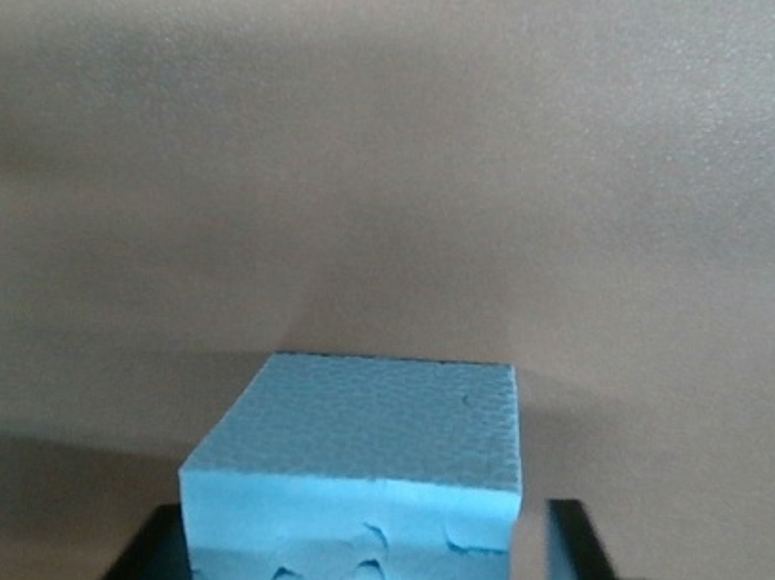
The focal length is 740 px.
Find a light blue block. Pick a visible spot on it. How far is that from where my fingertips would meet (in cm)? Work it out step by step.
Where the fingertips would meet: at (370, 525), depth ≈ 16.4 cm
Light blue block: at (352, 493), depth ≈ 12.3 cm
Ahead = object depth - fingertip depth = 12.3 - 16.4 = -4.1 cm
Right of the fingertips ≈ 0.0 cm
Down from the fingertips ≈ -2.0 cm
Distance = sqrt(ahead^2 + right^2 + down^2) = sqrt((-4.1)^2 + 0.0^2 + (-2.0)^2) = 4.6 cm
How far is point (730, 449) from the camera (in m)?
0.177
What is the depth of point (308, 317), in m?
0.179
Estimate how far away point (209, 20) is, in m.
0.166
